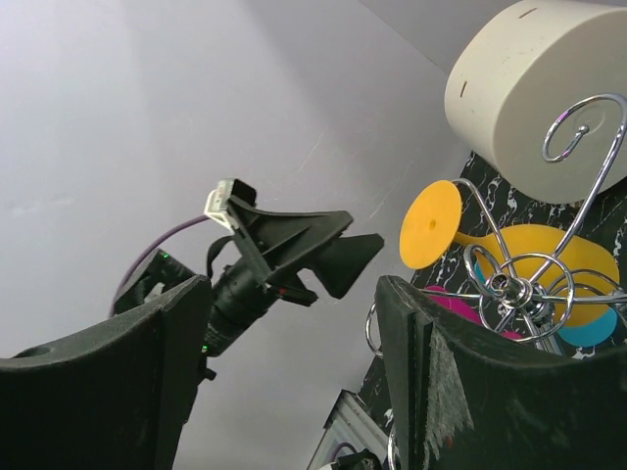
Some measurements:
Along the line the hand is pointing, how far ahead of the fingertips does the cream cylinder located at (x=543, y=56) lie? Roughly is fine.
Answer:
Approx. 34 centimetres.
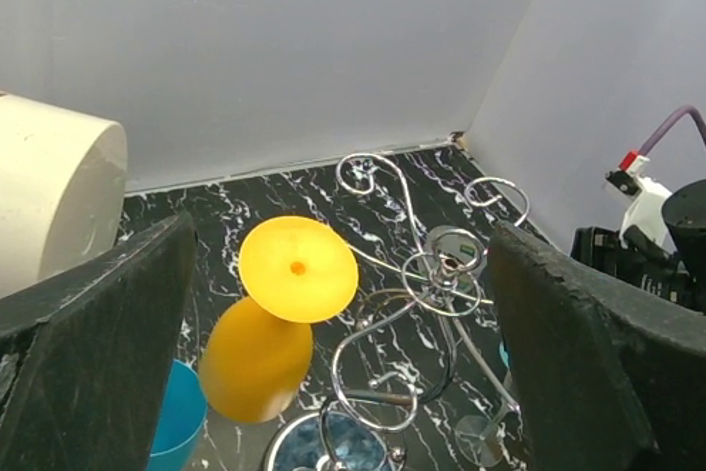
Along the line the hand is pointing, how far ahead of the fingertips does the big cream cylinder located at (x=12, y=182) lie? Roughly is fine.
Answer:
Approx. 19 centimetres.
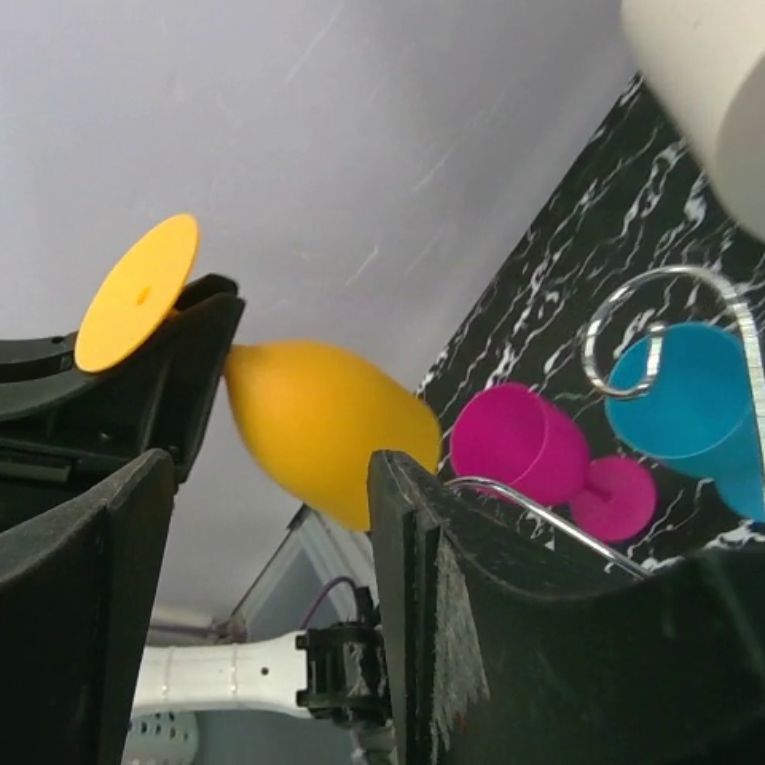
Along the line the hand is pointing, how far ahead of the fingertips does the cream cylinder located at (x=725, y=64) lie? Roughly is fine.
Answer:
Approx. 27 centimetres.
